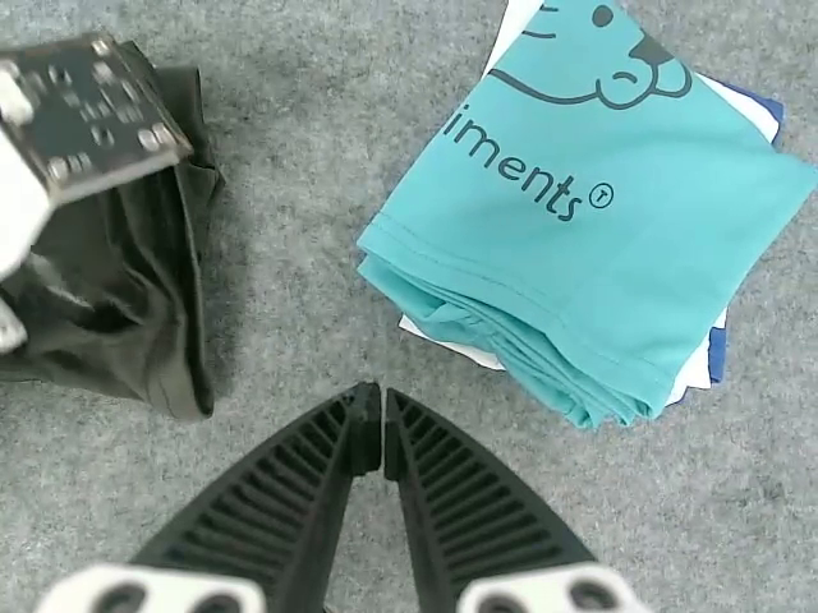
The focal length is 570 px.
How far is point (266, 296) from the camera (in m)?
0.28
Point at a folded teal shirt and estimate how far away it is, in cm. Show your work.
Position in the image: (601, 230)
Edges: (502, 369), (689, 69)
Span in the image = √((689 - 502)² + (369 - 69)²) = 354 px
Real span ≈ 16.0 cm
Depth = focal length × real span / span in the image = 570 × 16.0 / 354 = 25.8 cm
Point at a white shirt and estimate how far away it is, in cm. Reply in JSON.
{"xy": [478, 356], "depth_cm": 26.4}
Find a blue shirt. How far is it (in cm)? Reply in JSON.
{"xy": [775, 110], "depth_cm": 29.2}
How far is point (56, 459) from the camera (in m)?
0.26
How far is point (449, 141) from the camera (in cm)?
25.4
